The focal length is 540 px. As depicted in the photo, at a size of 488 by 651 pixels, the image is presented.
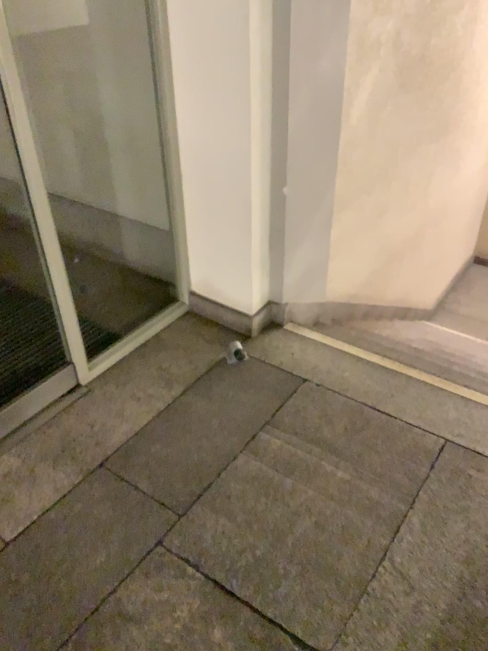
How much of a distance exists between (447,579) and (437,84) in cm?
311

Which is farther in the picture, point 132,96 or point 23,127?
point 132,96

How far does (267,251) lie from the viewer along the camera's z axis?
7.49ft

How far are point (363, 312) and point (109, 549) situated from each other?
234 cm

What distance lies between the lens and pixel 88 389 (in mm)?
2139

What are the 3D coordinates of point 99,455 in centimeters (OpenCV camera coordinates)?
(-49, 47, 186)

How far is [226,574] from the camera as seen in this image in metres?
1.50

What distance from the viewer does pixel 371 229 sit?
333 cm

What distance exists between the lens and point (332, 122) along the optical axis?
7.65 ft

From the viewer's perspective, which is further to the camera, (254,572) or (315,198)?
(315,198)

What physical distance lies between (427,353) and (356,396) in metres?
0.71

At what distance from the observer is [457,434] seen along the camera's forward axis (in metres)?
1.91

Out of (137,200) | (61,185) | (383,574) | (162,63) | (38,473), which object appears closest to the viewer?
(383,574)

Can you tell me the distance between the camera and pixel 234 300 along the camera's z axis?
2.39m

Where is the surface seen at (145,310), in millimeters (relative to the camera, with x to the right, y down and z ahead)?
(-467, -39, 2594)

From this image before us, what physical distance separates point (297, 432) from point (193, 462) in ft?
1.27

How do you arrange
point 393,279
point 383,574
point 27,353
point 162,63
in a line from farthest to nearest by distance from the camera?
point 393,279, point 27,353, point 162,63, point 383,574

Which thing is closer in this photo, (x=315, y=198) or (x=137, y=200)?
(x=315, y=198)

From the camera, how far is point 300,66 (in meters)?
1.97

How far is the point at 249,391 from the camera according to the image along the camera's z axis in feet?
6.98

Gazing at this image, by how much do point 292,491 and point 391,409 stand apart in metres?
0.54

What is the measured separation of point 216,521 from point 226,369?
2.38 ft

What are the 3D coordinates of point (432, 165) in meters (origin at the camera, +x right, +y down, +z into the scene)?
(1.38, -1.11, 3.96)
